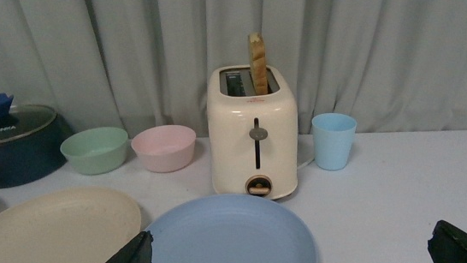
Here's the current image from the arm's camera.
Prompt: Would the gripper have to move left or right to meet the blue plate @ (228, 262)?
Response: left

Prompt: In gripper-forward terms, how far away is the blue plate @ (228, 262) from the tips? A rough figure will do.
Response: roughly 23 centimetres

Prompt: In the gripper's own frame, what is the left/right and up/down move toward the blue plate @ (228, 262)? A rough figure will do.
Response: 4 centimetres to the left / 26 centimetres down

